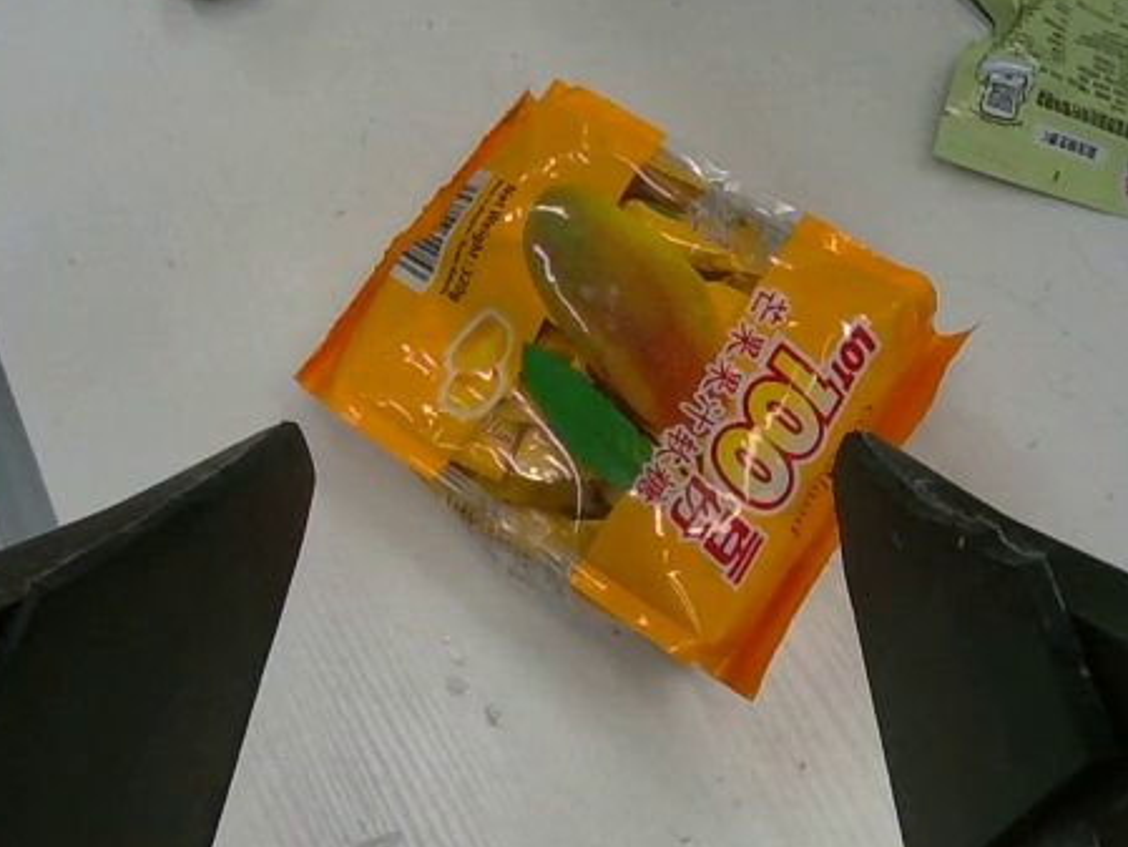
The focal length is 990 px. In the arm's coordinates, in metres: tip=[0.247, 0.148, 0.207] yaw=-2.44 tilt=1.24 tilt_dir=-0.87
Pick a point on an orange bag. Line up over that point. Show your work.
Orange bag: at (636, 370)
Spot straight below the gripper: (584, 568)
Offset right in the picture ≈ 0.014 m
Offset up in the picture ≈ 0.055 m
Picture right, in the arm's axes = (cos(yaw), sin(yaw)) = (cos(-2.44), sin(-2.44)) = (-0.764, -0.645)
Picture up, in the arm's axes = (-sin(yaw), cos(yaw)) = (0.645, -0.764)
Move = offset right * picture right + offset up * picture up = 0.014 * (-0.764, -0.645) + 0.055 * (0.645, -0.764) = (0.025, -0.051) m
New position = tip + move = (0.247, 0.148) + (0.025, -0.051) = (0.272, 0.097) m
Distance to move = sqrt(0.025^2 + (-0.051)^2) = 0.057 m
Lined up before the move (within 0.02 m)? 0.057 >= 0.02, so no
